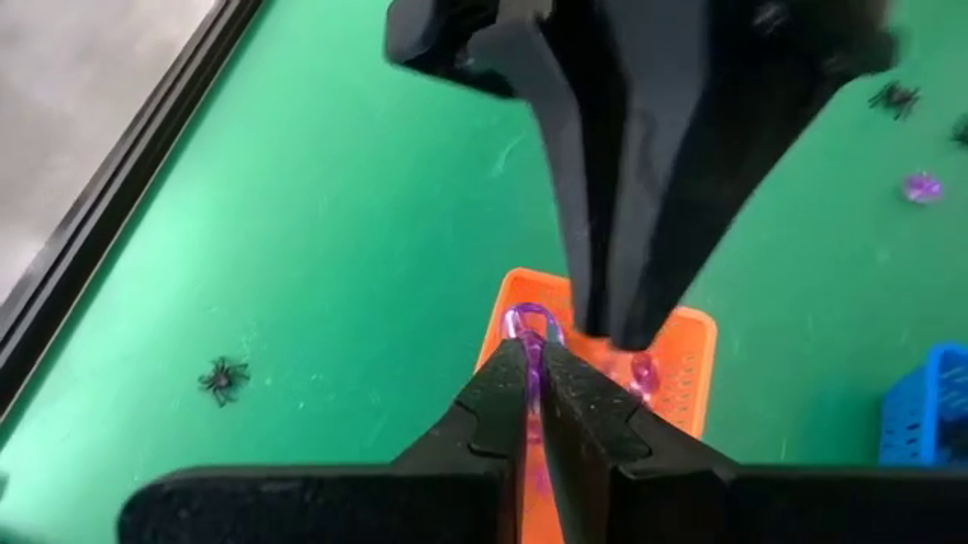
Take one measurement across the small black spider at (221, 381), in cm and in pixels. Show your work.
Real span ≈ 2.4 cm
Opposite edges: (212, 394), (236, 364)
Span in pixels = √((236 - 212)² + (394 - 364)²) = 38 px
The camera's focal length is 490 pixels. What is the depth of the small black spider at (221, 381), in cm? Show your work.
Distance from the camera = focal length × real span / span in pixels = 490 × 2.4 / 38 = 30.9 cm
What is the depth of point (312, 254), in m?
0.352
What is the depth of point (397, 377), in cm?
31.3
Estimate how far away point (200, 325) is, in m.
0.340
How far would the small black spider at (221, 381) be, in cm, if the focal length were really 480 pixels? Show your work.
Distance from the camera = focal length × real span / span in pixels = 480 × 2.4 / 38 = 30.3 cm
